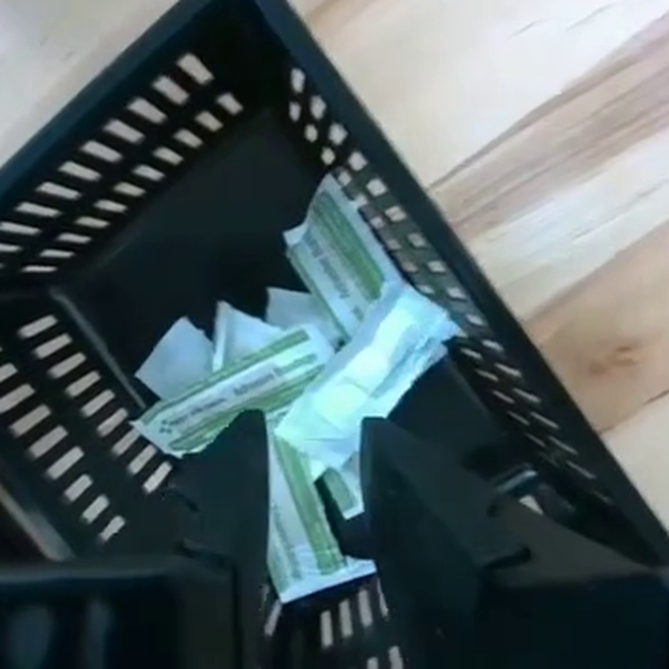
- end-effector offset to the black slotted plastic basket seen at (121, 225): 2.0 inches left, 1.0 inches up, 3.0 inches forward.
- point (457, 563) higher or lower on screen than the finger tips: Lower.
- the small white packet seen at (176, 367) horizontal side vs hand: Left.
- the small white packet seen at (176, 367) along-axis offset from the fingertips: 2.8 inches.
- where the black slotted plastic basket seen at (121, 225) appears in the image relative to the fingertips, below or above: Above.
